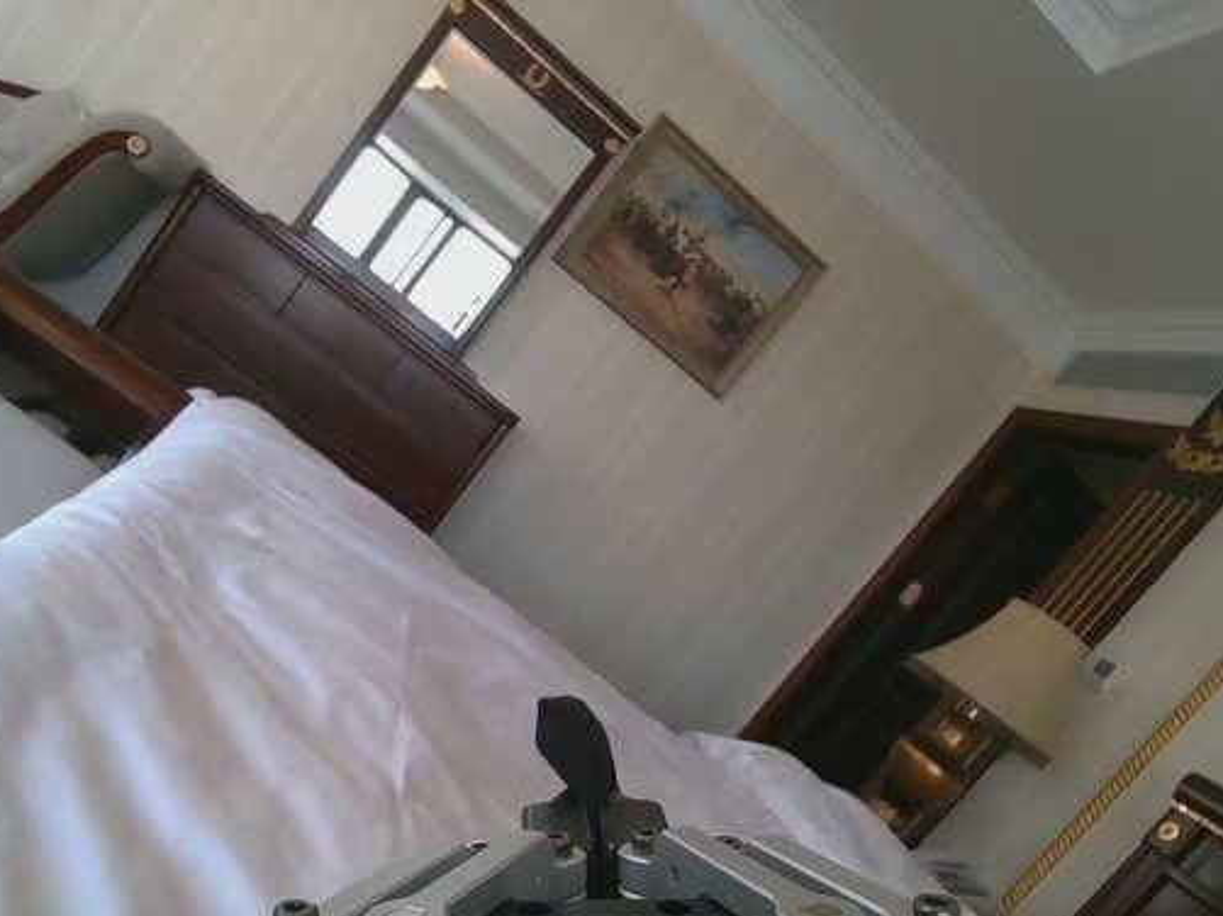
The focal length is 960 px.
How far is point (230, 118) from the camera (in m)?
3.025
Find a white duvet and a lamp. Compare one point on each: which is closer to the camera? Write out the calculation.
White duvet: at (45, 778), depth ≈ 42.2 cm
Lamp: at (1012, 668), depth ≈ 240.5 cm
Comparison: 42.2 < 240.5
Closer to the camera: white duvet
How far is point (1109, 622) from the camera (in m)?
2.634
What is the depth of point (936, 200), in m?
3.405
